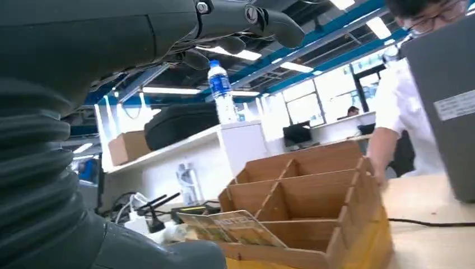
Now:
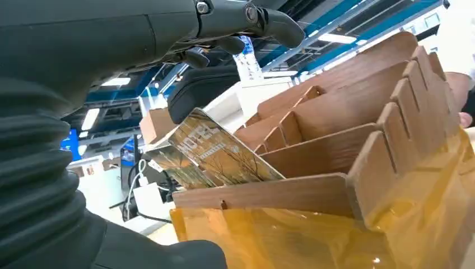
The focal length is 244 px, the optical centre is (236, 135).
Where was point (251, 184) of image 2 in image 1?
[262, 246]
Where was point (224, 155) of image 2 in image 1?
[250, 231]
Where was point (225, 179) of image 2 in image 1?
[243, 240]
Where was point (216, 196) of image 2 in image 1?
[233, 250]
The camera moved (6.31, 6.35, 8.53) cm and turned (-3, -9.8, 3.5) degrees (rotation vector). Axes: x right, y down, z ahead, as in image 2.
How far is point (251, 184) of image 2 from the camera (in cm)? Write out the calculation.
In image 1: (262, 246)
Lens distortion: small
With the camera's turn undone = (262, 246) rotated by (3, 9.8, -3.5) degrees = (311, 231)
Shift in x = 311 - 251 = 60 px
Pixels from centre = 311 - 236 = 75 px
Depth = (focal length · move right - pixels from centre · move ahead) / shift = (244 · 6.31 - 75 · 8.53) / 60 = (1539.64 - 639.75) / 60 = 899.89 / 60 = 15.0 cm
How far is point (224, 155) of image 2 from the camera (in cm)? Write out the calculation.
In image 1: (250, 231)
Lens distortion: small
With the camera's turn undone = (250, 231) rotated by (3, 9.8, -3.5) degrees = (298, 217)
Shift in x = 298 - 224 = 74 px
Pixels from centre = 298 - 236 = 62 px
Depth = (focal length · move right - pixels from centre · move ahead) / shift = (244 · 6.31 - 62 · 8.53) / 74 = (1539.64 - 528.86) / 74 = 1010.78 / 74 = 13.7 cm
